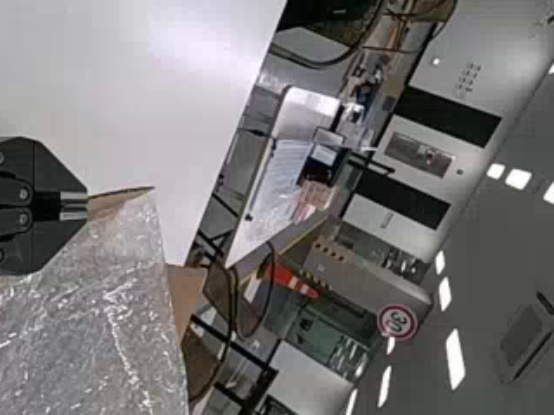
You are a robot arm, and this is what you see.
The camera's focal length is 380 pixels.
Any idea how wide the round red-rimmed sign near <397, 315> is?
Probably around 43.4 centimeters.
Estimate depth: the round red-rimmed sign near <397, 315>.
The depth is 454.3 centimeters.
